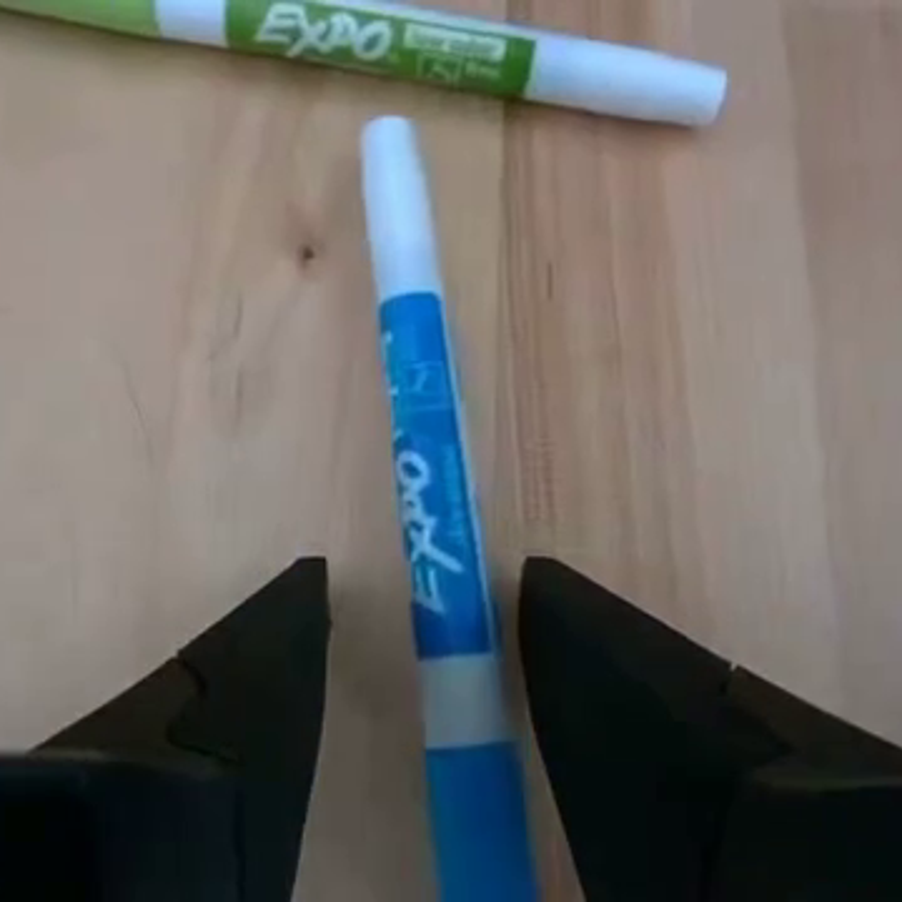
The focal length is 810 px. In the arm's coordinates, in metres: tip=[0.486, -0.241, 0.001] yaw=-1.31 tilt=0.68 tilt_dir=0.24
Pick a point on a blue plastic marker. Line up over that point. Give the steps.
Blue plastic marker: at (472, 762)
Where the gripper would land: (408, 600)
Error right in the image ~ 0.007 m
Error up in the image ~ -0.020 m
Image right, in the arm's axes = (cos(yaw), sin(yaw)) = (cos(-1.31), sin(-1.31)) = (0.258, -0.966)
Image up, in the arm's axes = (-sin(yaw), cos(yaw)) = (0.966, 0.258)
Move = error right * image right + error up * image up = 0.007 * (0.258, -0.966) + (-0.020) * (0.966, 0.258) = (-0.018, -0.012) m
New position = tip + move = (0.486, -0.241) + (-0.018, -0.012) = (0.468, -0.253) m
Length of the move = sqrt((-0.018)**2 + (-0.012)**2) = 0.022 m
Lined up already (within 0.02 m)? 0.022 >= 0.02, so no
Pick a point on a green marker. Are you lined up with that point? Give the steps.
Green marker: at (439, 48)
Where the gripper would land: (408, 600)
Error right in the image ~ 0.006 m
Error up in the image ~ 0.083 m
Image right, in the arm's axes = (cos(yaw), sin(yaw)) = (cos(-1.31), sin(-1.31)) = (0.258, -0.966)
Image up, in the arm's axes = (-sin(yaw), cos(yaw)) = (0.966, 0.258)
Move = error right * image right + error up * image up = 0.006 * (0.258, -0.966) + 0.083 * (0.966, 0.258) = (0.082, 0.016) m
New position = tip + move = (0.486, -0.241) + (0.082, 0.016) = (0.568, -0.225) m
Length of the move = sqrt(0.082**2 + 0.016**2) = 0.084 m
Lined up (within 0.02 m)? 0.084 >= 0.02, so no
